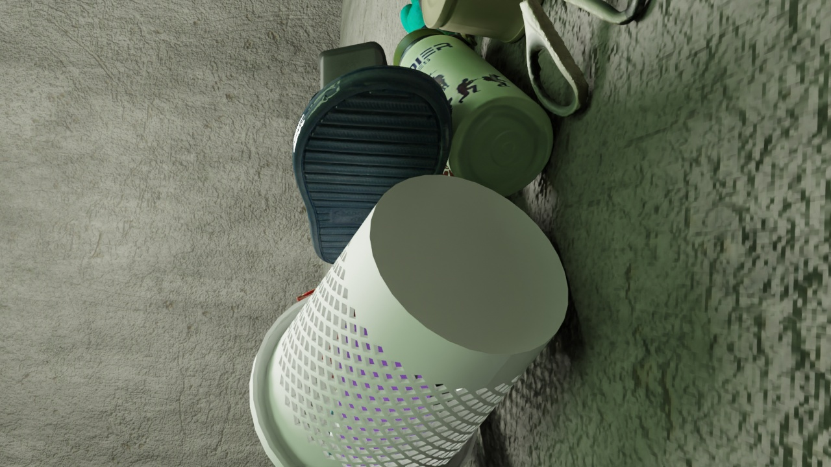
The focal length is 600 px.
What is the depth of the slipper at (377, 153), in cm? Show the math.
Opposite edges: (333, 80), (332, 263)
Actual span across the line of sight ≈ 14.1 cm
Span in pixels = √((333 - 332)² + (263 - 80)²) = 183 px
Depth = focal length × actual span / span in pixels = 600 × 14.1 / 183 = 46.2 cm
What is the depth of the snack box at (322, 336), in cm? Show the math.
Opposite edges: (332, 279), (332, 379)
Actual span across the line of sight ≈ 14.3 cm
Span in pixels = 379 - 279 = 100 px
Depth = focal length × actual span / span in pixels = 600 × 14.3 / 100 = 85.8 cm
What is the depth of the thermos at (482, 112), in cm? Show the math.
Opposite edges: (394, 52), (538, 174)
Actual span across the line of sight ≈ 15.8 cm
Span in pixels = √((538 - 394)² + (174 - 52)²) = 189 px
Depth = focal length × actual span / span in pixels = 600 × 15.8 / 189 = 50.2 cm
